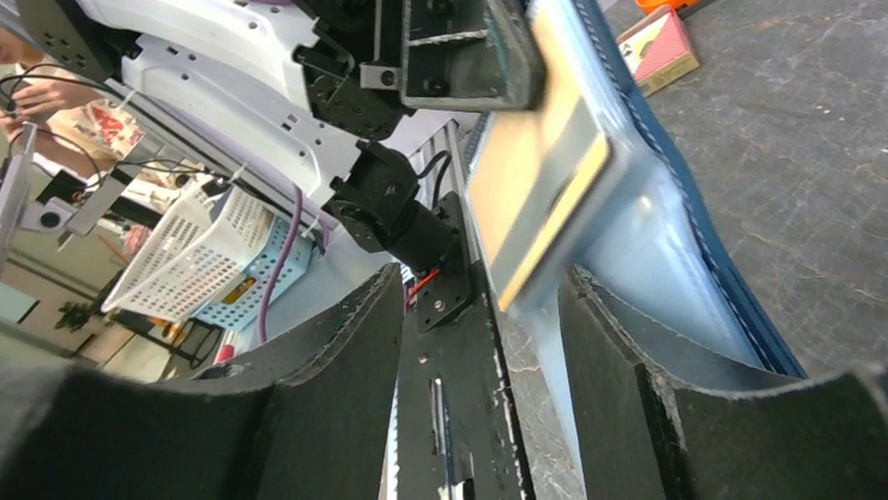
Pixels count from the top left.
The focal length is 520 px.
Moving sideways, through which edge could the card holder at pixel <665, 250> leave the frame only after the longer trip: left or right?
left
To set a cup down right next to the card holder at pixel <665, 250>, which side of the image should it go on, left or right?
right
